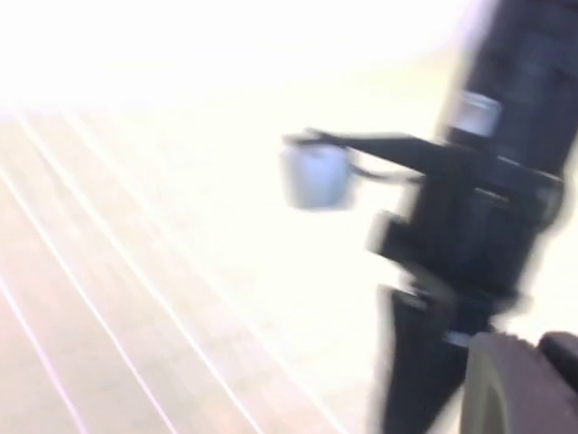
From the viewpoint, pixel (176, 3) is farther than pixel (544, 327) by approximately 0.198 metres.
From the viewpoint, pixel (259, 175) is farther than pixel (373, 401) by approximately 0.225 metres.
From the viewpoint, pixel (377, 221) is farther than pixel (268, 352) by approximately 0.158 metres.
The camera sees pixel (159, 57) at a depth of 0.809 metres.
